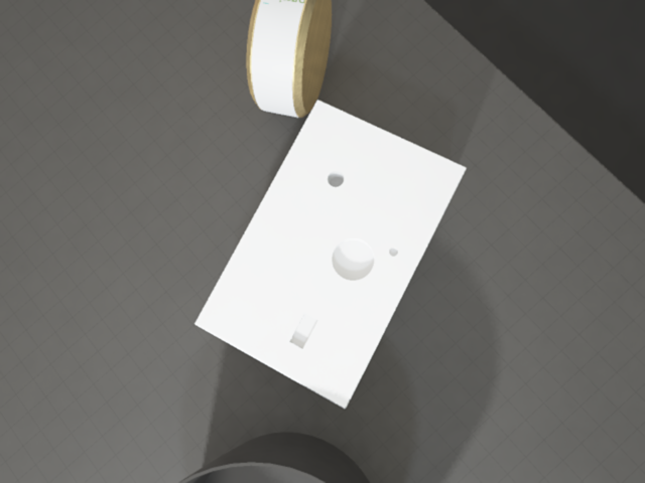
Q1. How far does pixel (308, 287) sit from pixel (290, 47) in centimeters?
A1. Around 13.8 cm

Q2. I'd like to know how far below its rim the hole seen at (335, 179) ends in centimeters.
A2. Around 1.2 cm

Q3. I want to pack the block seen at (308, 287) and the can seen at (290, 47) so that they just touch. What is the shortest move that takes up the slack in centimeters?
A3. Around 1.6 cm

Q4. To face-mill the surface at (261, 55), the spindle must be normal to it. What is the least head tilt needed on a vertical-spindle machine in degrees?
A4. Around 38°

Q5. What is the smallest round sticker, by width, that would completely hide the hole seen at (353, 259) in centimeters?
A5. Around 2.3 cm

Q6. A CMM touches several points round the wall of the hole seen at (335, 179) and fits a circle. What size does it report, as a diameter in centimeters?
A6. Around 1.0 cm

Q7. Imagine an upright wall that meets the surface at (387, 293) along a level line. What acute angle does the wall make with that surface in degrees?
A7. Around 90°

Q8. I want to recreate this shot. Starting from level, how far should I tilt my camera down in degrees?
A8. Around 80°

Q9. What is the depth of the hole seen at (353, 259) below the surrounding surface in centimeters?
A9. Around 0.7 cm

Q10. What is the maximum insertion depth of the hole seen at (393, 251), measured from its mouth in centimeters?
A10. Around 0.3 cm

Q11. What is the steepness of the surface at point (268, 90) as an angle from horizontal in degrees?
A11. Around 67°

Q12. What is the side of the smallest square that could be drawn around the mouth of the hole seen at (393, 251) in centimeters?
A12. Around 0.5 cm

